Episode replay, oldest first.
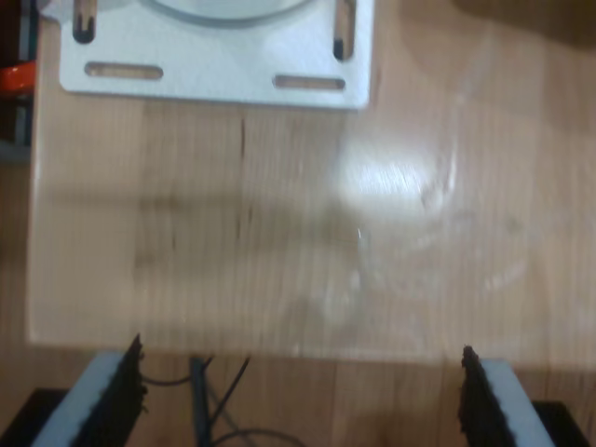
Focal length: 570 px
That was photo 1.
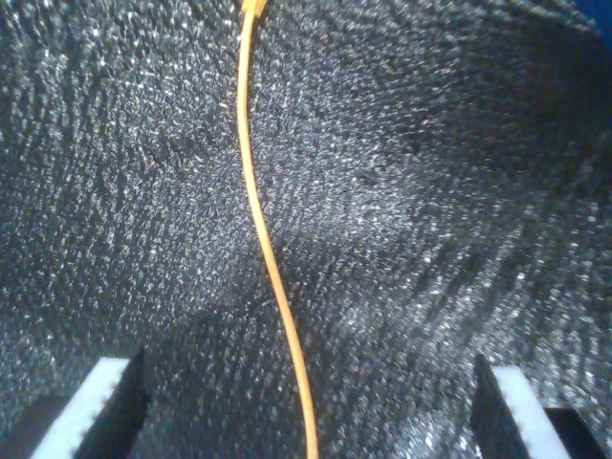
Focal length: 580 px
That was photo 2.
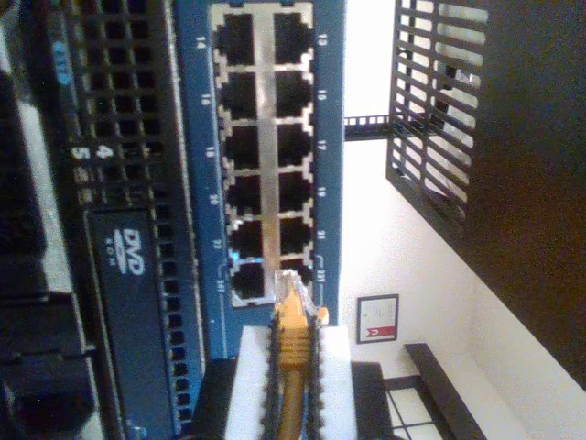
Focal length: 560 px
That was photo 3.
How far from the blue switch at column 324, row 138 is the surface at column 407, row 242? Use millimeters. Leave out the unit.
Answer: 3982
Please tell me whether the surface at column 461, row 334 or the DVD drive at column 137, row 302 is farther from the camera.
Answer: surface at column 461, row 334
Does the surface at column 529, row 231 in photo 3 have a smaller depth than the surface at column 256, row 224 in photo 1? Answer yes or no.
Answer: No
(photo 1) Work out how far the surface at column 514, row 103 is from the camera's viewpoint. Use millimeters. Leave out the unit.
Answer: 256
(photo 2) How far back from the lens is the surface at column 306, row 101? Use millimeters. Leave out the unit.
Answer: 363
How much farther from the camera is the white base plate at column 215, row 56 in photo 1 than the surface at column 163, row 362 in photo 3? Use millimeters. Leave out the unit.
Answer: 70
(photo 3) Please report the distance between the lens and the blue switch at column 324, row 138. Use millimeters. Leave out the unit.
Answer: 161
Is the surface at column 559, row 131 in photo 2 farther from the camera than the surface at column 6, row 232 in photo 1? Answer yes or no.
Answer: No
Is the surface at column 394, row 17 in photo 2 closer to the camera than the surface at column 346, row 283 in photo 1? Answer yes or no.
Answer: No
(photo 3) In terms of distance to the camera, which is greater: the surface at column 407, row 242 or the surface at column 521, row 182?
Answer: surface at column 407, row 242
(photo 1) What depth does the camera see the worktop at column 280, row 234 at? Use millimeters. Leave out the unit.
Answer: 248
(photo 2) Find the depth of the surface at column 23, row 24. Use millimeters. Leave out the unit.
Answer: 373
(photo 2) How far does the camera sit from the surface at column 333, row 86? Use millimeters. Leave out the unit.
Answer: 364
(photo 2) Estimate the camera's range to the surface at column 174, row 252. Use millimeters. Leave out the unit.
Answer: 352
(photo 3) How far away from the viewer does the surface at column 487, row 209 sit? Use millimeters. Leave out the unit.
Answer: 409
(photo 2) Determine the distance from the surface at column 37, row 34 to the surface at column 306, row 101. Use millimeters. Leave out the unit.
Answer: 177
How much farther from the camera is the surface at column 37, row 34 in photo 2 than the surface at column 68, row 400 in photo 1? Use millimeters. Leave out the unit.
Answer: 272
